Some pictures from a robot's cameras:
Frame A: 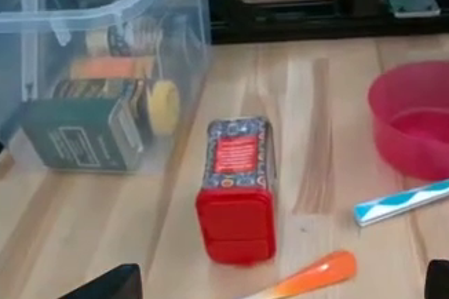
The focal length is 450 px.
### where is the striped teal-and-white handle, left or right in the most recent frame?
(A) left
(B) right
(B)

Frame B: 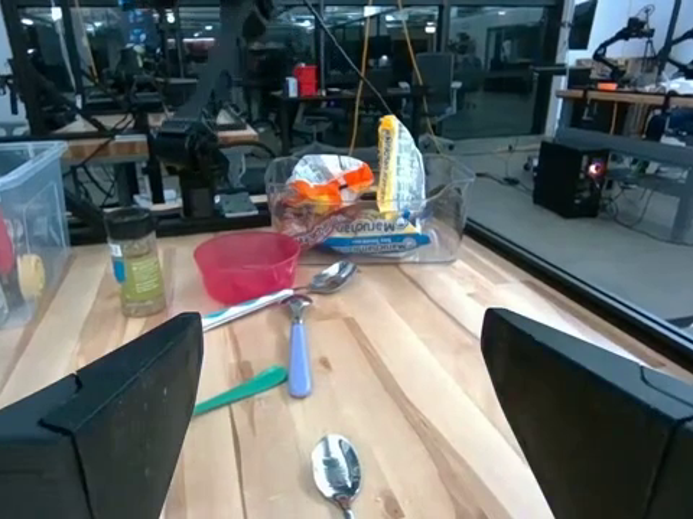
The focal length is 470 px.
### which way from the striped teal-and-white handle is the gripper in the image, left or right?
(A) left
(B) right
(B)

